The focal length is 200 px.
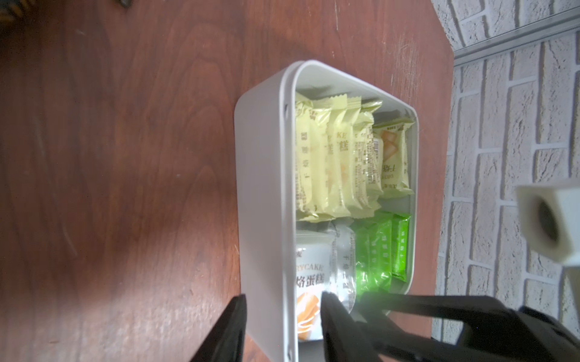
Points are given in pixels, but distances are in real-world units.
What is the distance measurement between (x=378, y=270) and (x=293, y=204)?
13.5 centimetres

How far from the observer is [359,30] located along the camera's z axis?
24.3 cm

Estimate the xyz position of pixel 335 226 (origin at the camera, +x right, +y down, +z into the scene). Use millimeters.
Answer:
(41, 33, 171)

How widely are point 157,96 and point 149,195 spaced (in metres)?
0.052

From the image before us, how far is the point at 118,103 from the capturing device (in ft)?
0.339

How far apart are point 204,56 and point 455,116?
681 millimetres

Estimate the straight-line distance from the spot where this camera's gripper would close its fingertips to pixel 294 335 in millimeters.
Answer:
35

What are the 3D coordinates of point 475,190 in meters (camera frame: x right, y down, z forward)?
(0.487, 0.014, 0.521)

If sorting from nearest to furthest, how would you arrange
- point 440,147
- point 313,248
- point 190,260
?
1. point 190,260
2. point 313,248
3. point 440,147

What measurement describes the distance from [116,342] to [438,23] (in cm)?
66.6

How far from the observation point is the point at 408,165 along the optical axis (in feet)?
0.705

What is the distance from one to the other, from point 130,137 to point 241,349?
0.362ft

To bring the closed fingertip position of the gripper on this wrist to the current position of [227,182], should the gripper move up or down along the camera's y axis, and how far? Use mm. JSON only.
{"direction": "up", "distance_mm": 52}

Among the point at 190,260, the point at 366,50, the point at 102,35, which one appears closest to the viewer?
the point at 102,35

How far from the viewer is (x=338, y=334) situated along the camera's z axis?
0.068 metres

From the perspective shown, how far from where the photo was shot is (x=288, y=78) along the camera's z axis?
111mm

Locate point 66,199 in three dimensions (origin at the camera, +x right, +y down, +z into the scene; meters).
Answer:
(-0.101, 0.006, 0.093)

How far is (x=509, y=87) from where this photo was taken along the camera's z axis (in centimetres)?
49.1

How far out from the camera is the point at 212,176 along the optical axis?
0.443ft

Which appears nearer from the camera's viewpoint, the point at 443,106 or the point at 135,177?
the point at 135,177

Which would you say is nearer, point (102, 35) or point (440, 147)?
point (102, 35)

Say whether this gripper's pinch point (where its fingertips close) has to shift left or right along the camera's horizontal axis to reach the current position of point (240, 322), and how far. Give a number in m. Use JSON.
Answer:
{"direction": "left", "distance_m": 0.019}

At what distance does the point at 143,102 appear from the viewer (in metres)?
0.110

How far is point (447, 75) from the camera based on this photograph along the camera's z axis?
1.645 feet

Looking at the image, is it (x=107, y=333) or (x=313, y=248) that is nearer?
(x=107, y=333)

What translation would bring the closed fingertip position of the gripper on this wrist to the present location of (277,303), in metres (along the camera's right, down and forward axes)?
(-0.005, 0.015, 0.023)
